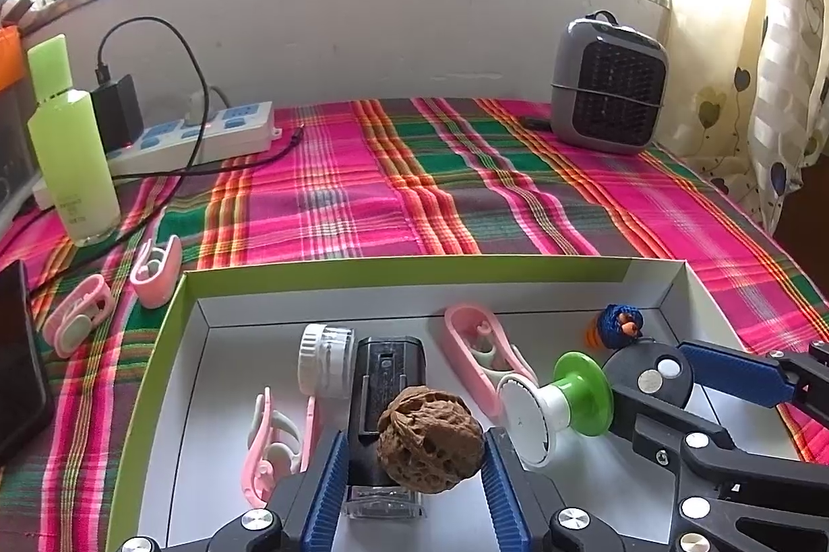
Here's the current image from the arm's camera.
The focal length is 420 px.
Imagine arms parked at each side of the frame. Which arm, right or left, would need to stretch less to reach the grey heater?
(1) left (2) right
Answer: (2)
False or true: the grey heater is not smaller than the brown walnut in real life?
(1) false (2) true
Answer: (2)
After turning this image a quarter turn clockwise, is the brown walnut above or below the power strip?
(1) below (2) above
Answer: (1)
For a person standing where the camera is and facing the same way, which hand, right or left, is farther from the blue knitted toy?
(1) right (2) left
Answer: (2)
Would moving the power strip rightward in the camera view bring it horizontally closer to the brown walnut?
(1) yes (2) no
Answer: (1)
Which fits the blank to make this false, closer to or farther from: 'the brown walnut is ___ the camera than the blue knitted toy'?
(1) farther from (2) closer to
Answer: (1)
